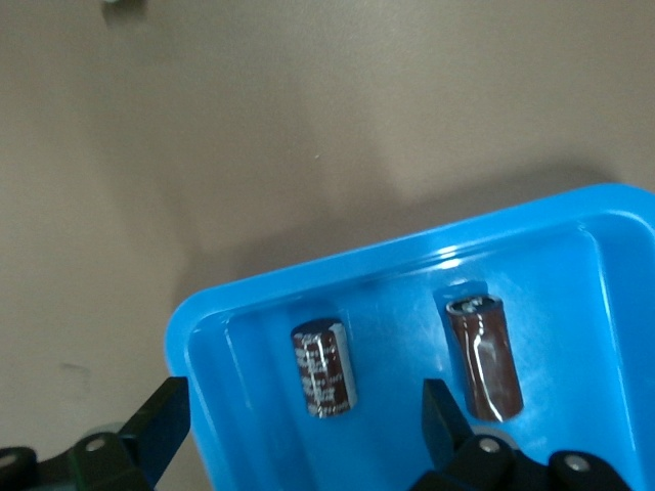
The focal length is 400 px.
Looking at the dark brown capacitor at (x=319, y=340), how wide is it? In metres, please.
0.027
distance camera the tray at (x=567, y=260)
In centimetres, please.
21.3
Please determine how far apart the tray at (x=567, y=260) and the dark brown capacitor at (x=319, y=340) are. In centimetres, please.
14.0
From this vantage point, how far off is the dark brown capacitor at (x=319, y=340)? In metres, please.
0.205
